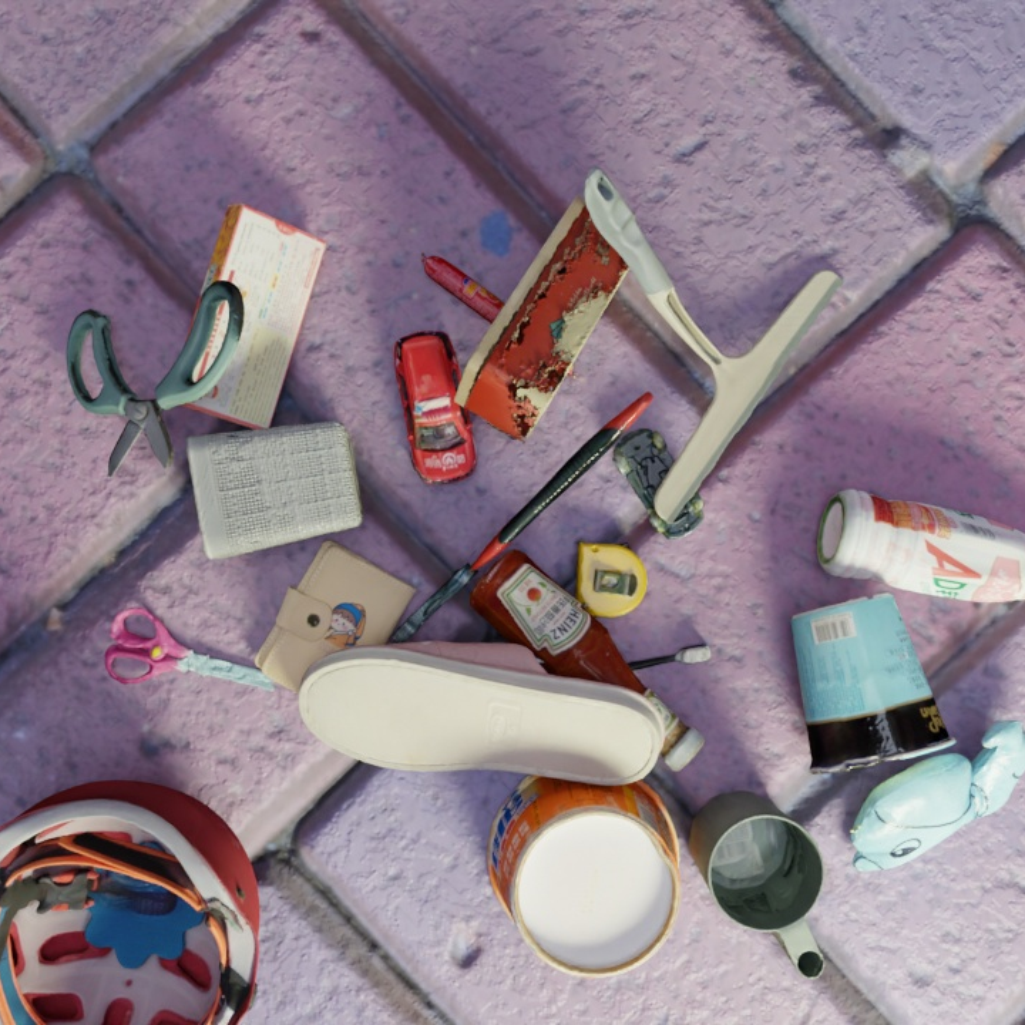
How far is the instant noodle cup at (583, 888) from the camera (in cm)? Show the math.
Edge pixels: (580, 782), (580, 976)
Physical size across the line of sight ≈ 14.3 cm
Size in pixels = 976 − 782 = 194 px
Focal length ≈ 1310 px
Distance = focal length × physical size / size in pixels = 1310 × 14.3 / 194 = 96.6 cm
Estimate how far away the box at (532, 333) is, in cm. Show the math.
Edge pixels: (602, 230), (482, 419)
Physical size across the line of sight ≈ 16.5 cm
Size in pixels = √((602 − 482)² + (419 − 230)²) = 224 px
Distance = focal length × physical size / size in pixels = 1310 × 16.5 / 224 = 96.5 cm
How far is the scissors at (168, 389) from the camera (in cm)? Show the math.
Edge pixels: (231, 283), (109, 474)
Physical size across the line of sight ≈ 16.8 cm
Size in pixels = √((231 − 109)² + (474 − 283)²) = 227 px
Distance = focal length × physical size / size in pixels = 1310 × 16.8 / 227 = 97.0 cm
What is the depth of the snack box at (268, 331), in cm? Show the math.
Edge pixels: (280, 220), (217, 418)
Physical size across the line of sight ≈ 15.7 cm
Size in pixels = √((280 − 217)² + (418 − 220)²) = 208 px
Distance = focal length × physical size / size in pixels = 1310 × 15.7 / 208 = 98.9 cm
